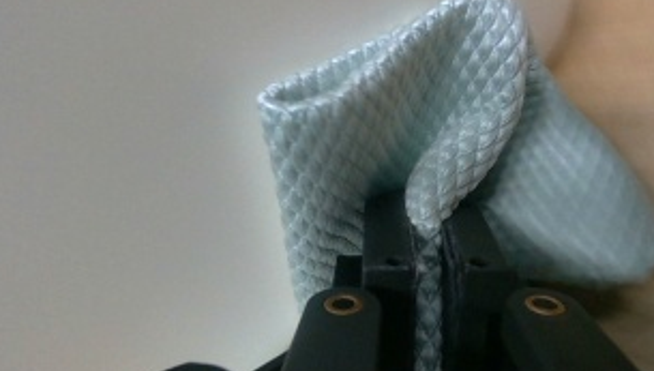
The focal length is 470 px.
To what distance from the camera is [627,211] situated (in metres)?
0.077

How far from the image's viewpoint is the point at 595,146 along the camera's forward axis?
85 millimetres

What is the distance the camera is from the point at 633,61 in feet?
0.359

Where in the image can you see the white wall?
(78, 170)

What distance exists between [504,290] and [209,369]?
4.6 cm

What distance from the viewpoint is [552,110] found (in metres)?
0.091

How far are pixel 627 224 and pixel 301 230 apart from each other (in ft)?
0.200

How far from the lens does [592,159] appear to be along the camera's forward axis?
8.4cm

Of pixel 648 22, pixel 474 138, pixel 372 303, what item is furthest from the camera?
pixel 648 22

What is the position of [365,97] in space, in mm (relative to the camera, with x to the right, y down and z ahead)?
(8, -17, 89)

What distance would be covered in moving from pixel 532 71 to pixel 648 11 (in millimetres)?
49

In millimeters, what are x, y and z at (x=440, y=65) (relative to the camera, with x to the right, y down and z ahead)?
(23, -24, 94)

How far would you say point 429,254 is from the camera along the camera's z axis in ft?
0.290

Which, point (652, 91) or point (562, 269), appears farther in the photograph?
point (652, 91)

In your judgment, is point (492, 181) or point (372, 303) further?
point (492, 181)

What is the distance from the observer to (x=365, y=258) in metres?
0.080

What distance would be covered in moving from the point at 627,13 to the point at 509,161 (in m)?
0.062

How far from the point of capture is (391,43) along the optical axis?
0.091 m
